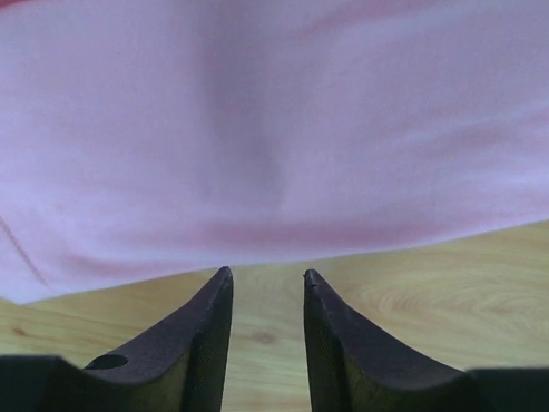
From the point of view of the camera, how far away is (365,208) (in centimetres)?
17.5

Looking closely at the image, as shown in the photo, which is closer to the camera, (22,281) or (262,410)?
(22,281)

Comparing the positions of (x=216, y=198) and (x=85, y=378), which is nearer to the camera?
(x=85, y=378)

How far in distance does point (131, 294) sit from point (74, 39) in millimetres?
123

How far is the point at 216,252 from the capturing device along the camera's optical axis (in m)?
0.190

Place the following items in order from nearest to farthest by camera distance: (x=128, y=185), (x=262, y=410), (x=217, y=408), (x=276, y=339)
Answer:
(x=217, y=408)
(x=128, y=185)
(x=276, y=339)
(x=262, y=410)

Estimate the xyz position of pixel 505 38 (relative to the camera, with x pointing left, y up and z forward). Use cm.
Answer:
(-6.9, 5.0, 13.1)

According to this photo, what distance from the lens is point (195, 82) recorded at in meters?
0.137

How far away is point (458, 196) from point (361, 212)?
38mm

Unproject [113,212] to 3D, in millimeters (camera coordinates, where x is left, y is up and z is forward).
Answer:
(64, -3, 172)

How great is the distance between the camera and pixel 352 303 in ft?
0.718

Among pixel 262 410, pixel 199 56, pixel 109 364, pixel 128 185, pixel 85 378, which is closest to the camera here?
pixel 85 378

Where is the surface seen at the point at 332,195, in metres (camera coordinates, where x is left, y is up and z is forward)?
(-0.023, 0.004, 0.170)

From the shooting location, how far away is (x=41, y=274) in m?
0.196

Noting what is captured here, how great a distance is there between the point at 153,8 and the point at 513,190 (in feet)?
0.479

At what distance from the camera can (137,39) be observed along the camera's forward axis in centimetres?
12.8

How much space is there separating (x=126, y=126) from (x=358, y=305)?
14.1 cm

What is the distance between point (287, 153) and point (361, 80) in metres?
0.035

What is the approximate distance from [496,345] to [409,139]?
16.5 cm

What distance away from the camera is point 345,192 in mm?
169

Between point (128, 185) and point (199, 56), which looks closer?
point (199, 56)

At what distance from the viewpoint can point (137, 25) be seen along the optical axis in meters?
0.125

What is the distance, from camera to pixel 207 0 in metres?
0.121
